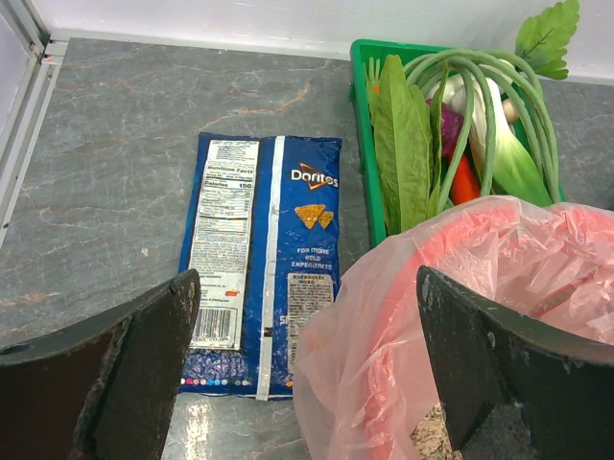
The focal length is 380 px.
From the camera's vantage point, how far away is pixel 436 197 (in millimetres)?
415

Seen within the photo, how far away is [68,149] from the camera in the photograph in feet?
1.507

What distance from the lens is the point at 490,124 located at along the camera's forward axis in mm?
426

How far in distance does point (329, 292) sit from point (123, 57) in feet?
1.456

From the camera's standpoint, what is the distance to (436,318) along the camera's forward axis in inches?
4.96

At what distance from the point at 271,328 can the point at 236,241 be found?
10.1 cm

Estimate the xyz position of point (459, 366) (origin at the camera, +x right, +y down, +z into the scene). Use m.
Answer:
(0.042, 0.039, 0.107)

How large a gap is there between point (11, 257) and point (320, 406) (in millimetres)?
377

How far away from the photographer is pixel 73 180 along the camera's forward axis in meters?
0.443

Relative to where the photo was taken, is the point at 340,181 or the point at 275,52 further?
the point at 275,52

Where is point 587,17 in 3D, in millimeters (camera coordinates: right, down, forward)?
(422, -328, 574)

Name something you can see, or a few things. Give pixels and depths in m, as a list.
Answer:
- pink bag [470, 254]: 0.226 m

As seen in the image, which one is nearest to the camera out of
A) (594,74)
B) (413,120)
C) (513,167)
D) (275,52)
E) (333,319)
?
(333,319)

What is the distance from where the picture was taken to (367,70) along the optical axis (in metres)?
0.532

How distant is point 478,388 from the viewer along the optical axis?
0.314 feet

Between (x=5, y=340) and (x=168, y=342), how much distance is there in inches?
14.32

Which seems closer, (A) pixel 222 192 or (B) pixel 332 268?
(B) pixel 332 268

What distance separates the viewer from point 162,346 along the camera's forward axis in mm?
111
